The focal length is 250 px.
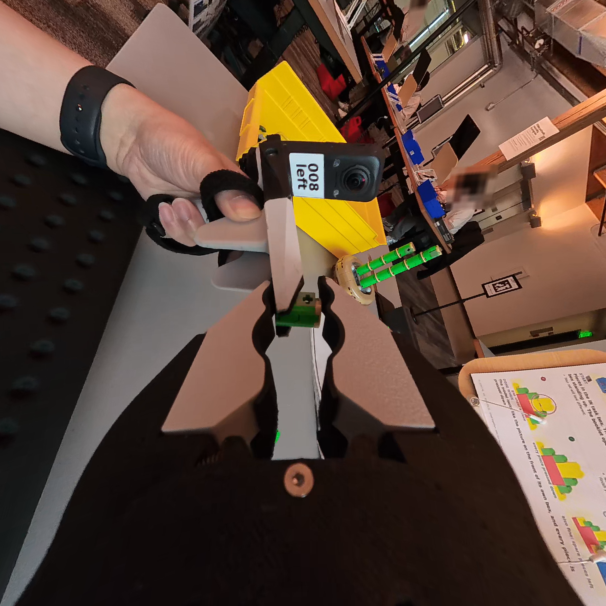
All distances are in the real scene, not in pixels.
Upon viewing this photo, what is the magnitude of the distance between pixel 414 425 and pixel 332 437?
0.287m

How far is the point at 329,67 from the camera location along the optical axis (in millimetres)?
1421

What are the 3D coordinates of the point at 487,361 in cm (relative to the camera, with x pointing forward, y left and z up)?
(45.8, -33.1, -10.5)

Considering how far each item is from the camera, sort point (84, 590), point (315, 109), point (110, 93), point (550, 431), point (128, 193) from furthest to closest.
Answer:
point (315, 109)
point (550, 431)
point (128, 193)
point (110, 93)
point (84, 590)

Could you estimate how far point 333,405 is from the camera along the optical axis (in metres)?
0.072

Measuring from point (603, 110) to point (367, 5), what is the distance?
4.529 meters

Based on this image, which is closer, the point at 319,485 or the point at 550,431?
the point at 319,485

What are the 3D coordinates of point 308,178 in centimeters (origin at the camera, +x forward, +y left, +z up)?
(22.7, -0.5, 11.1)

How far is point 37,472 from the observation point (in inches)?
5.34

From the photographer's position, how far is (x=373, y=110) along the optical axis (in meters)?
3.340

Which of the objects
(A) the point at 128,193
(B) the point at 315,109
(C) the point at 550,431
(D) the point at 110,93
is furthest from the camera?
(B) the point at 315,109

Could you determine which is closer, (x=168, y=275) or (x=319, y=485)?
(x=319, y=485)

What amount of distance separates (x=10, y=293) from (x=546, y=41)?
6633 mm

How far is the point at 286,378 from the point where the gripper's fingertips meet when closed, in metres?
0.197

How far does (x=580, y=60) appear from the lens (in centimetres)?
420.2

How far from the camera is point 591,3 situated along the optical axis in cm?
301.8

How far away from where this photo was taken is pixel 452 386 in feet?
0.242

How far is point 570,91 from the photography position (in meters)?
4.191

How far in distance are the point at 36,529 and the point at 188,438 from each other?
169 mm

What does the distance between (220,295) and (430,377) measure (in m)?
0.248

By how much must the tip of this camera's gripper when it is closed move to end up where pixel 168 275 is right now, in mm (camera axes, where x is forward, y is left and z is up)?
(94, 130, 14)

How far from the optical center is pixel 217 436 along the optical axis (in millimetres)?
63

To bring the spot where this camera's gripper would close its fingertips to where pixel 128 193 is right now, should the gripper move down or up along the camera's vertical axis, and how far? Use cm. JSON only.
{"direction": "up", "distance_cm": 8.3}

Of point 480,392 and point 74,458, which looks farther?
point 480,392

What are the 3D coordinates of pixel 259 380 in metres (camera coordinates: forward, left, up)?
(0.076, 0.013, -0.023)

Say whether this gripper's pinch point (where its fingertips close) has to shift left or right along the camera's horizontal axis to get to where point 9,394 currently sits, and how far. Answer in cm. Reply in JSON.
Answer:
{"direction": "left", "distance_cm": 15.5}
